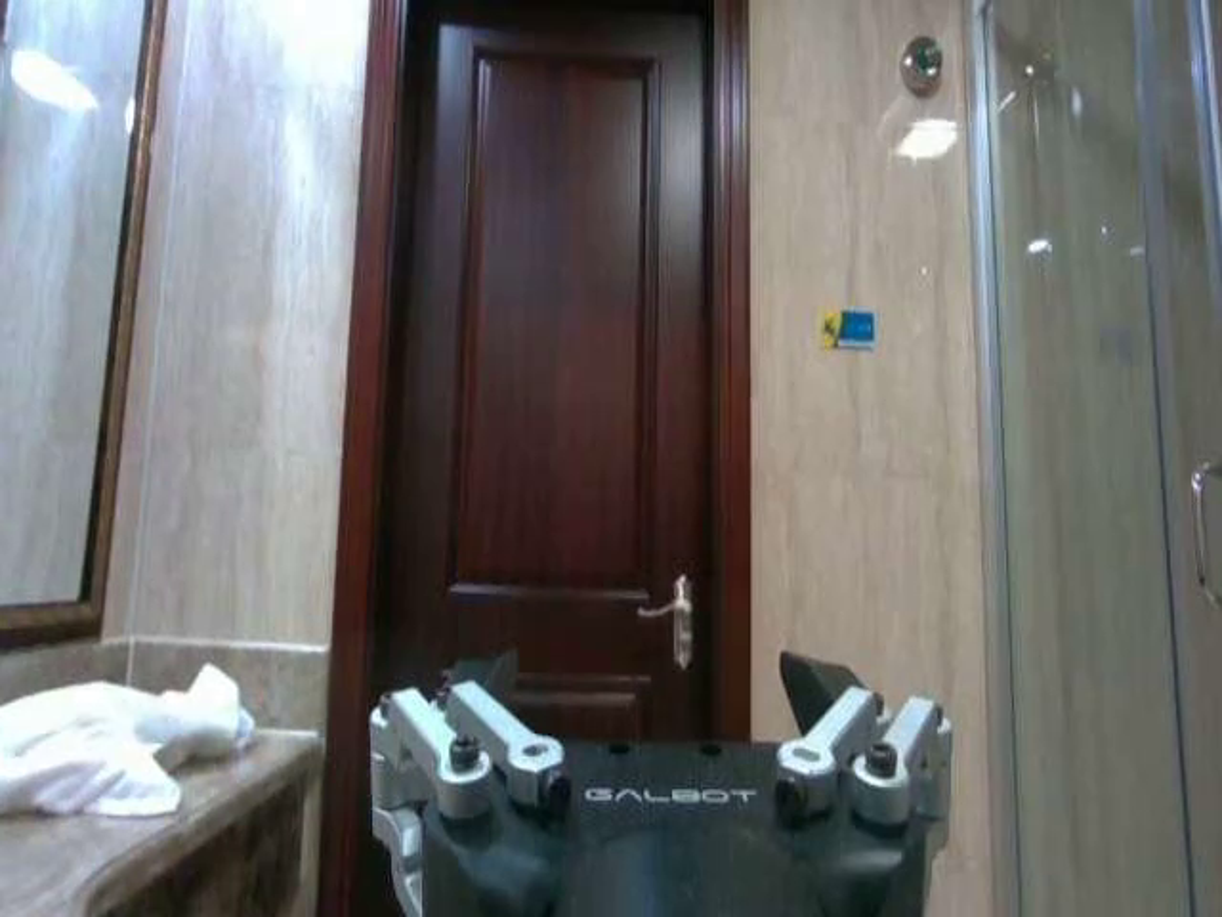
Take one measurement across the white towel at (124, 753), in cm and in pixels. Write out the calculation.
Physical span ≈ 18.0 cm
Opposite edges: (114, 685), (133, 813)
Span in pixels = √((133 - 114)² + (813 - 685)²) = 129 px
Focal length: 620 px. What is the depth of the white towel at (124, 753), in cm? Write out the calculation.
Distance = focal length × physical span / span in pixels = 620 × 18.0 / 129 = 86.5 cm
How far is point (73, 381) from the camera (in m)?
1.228
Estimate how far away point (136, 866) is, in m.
0.693
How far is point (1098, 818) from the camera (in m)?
1.049
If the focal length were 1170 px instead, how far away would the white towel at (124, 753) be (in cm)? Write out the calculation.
Distance = focal length × physical span / span in pixels = 1170 × 18.0 / 129 = 163.3 cm
